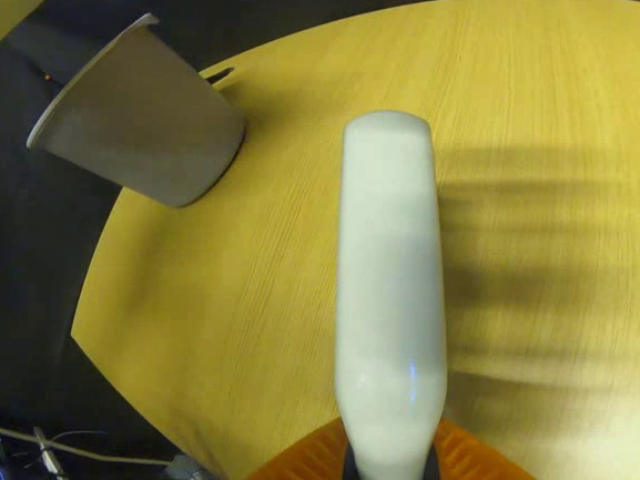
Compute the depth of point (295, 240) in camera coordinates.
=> I'd say 219 mm.
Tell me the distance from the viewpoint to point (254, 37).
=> Close to 381 mm.
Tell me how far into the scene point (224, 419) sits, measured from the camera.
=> Point (224, 419) sits about 195 mm away.
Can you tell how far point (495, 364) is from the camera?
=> Depth: 133 mm.
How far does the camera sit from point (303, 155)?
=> It's 248 mm away.
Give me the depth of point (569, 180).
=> The depth is 143 mm.
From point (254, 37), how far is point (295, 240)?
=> Straight line: 345 mm.
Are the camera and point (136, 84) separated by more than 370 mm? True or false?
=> false
